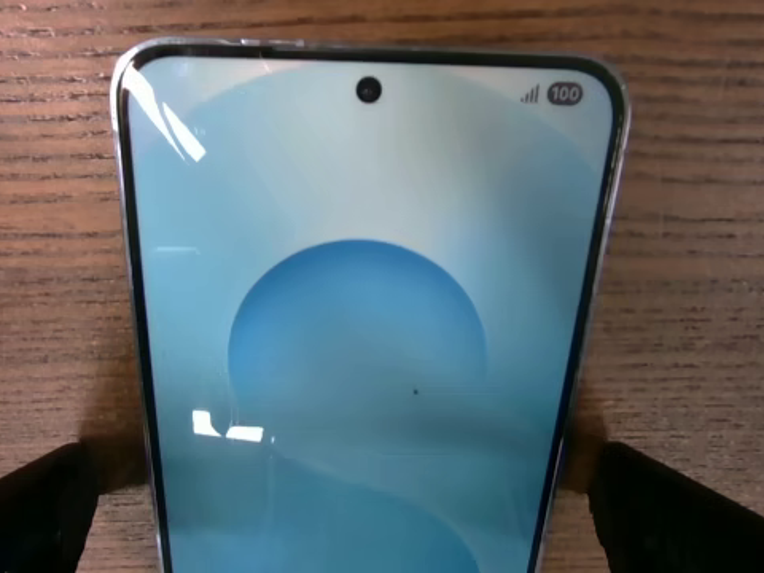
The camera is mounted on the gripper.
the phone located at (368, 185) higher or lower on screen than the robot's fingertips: Higher.
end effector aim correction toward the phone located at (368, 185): 0.2 in right and 2.0 in up.
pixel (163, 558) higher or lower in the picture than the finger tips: Lower.
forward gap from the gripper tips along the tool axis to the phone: 0.3 in.
